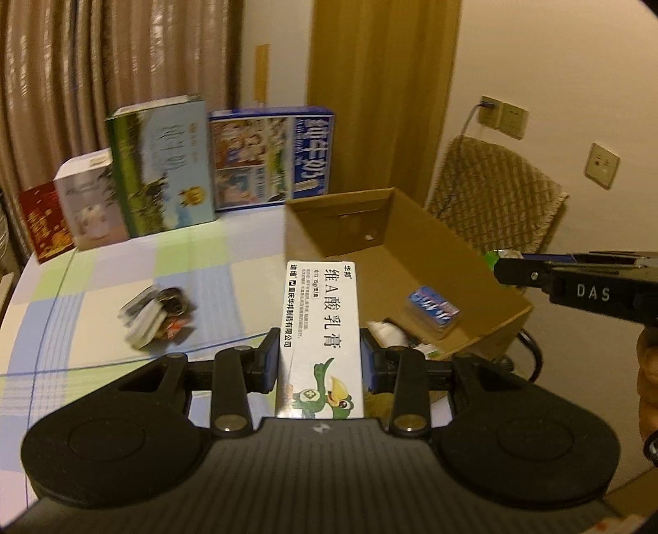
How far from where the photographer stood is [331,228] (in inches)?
21.29

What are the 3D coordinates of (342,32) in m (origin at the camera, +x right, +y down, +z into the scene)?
(0.053, -0.573, 0.611)

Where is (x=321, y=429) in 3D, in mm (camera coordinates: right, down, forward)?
(0, 37, 60)

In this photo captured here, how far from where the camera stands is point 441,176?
91.4 cm

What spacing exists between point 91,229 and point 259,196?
39.8 centimetres

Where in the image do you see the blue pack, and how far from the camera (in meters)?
(434, 310), 0.439 meters

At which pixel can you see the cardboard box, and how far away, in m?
[473, 263], 0.404 m

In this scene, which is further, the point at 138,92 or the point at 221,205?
the point at 138,92

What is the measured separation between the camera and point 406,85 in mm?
778

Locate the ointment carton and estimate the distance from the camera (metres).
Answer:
[321,329], 0.143 metres

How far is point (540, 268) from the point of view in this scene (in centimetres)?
16.1

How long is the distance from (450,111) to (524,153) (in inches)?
12.27

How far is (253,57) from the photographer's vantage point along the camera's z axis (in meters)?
0.997

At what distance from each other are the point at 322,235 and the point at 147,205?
0.369 m

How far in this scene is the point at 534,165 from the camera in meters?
0.664

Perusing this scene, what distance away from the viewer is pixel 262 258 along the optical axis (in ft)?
1.866

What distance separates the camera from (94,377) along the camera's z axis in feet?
1.060

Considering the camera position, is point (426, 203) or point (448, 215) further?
point (426, 203)

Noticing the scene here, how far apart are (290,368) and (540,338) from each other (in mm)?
941

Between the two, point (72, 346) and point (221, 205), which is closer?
point (72, 346)
